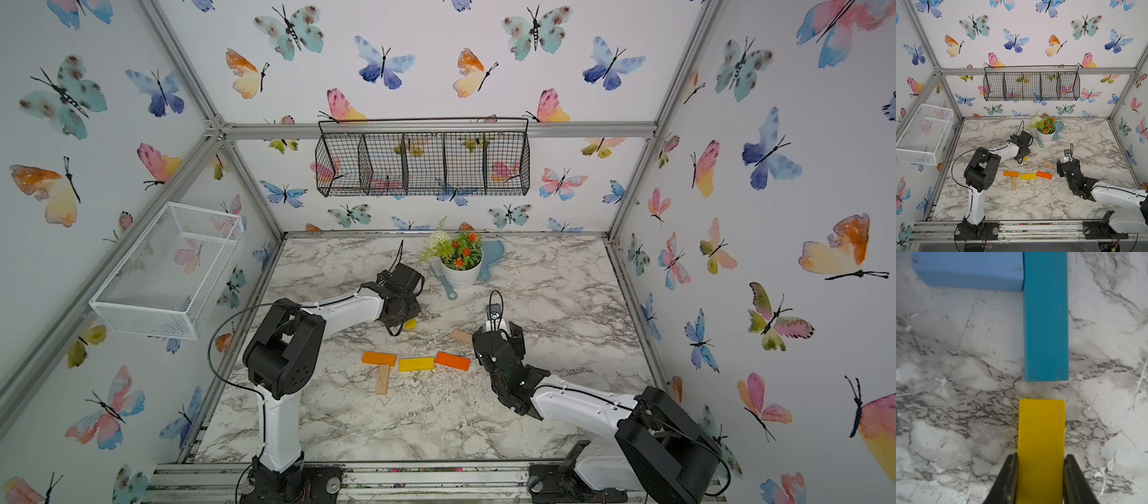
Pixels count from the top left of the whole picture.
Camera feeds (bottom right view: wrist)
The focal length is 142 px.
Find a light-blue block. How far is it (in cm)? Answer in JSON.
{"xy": [968, 271], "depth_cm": 8.2}
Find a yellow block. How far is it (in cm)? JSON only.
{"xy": [1041, 426], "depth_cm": 8.2}
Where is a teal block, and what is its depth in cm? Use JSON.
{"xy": [1046, 317], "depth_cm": 9.2}
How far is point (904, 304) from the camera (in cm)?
8.7
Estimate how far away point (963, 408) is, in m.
0.097
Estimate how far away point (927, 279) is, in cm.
8.5
